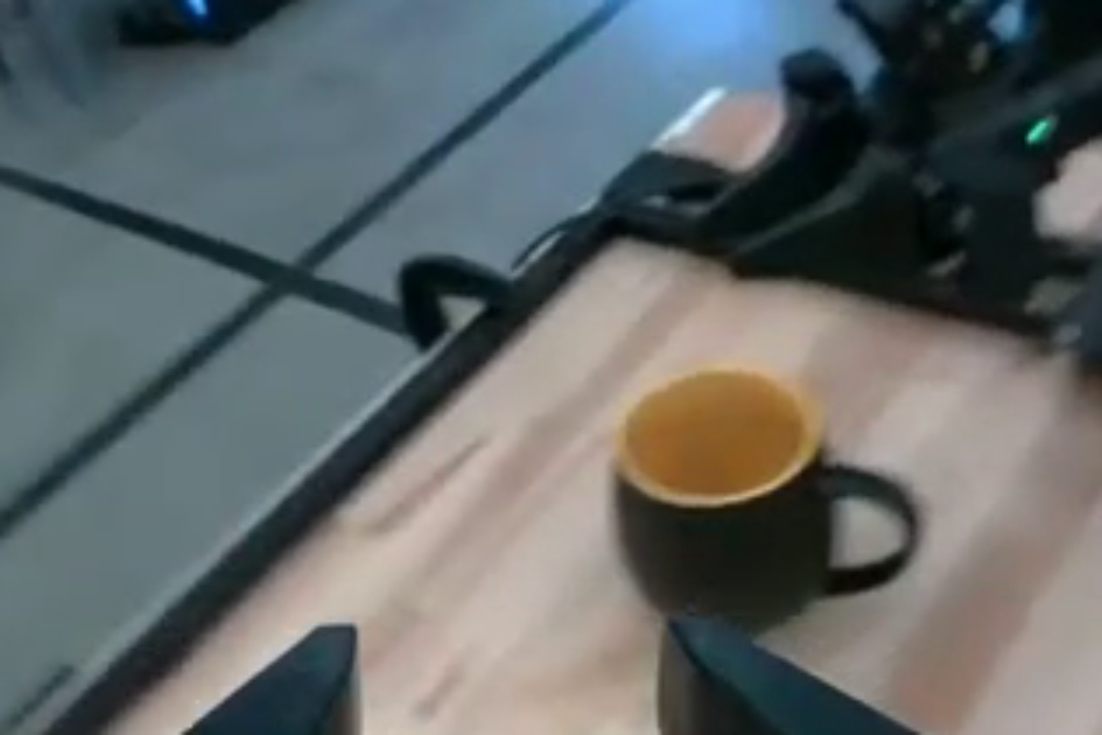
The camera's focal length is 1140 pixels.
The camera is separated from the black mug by 53 cm.
